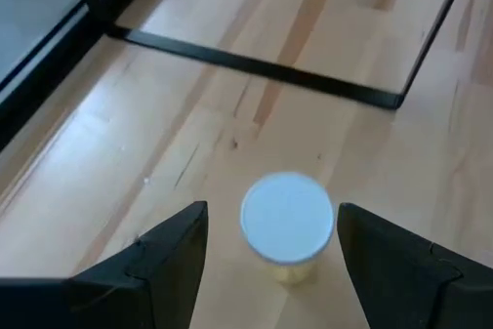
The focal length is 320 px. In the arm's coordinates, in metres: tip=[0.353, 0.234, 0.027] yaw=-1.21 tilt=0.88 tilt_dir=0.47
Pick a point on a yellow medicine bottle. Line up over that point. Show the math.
Yellow medicine bottle: pixel (287, 224)
Where the gripper would land: (279, 217)
Error right in the picture ≈ 0.003 m
Error up in the picture ≈ -0.010 m
Picture right, in the arm's axes = (cos(yaw), sin(yaw)) = (cos(-1.21), sin(-1.21)) = (0.353, -0.936)
Picture up, in the arm's axes = (-sin(yaw), cos(yaw)) = (0.936, 0.353)
Move = error right · picture right + error up · picture up = 0.003 · (0.353, -0.936) + (-0.010) · (0.936, 0.353) = (-0.008, -0.006) m
New position = tip + move = (0.353, 0.234) + (-0.008, -0.006) = (0.345, 0.228) m
Length of the move = √((-0.008)² + (-0.006)²) = 0.010 m
Lined up already (within 0.02 m)? 0.010 < 0.02, so yes
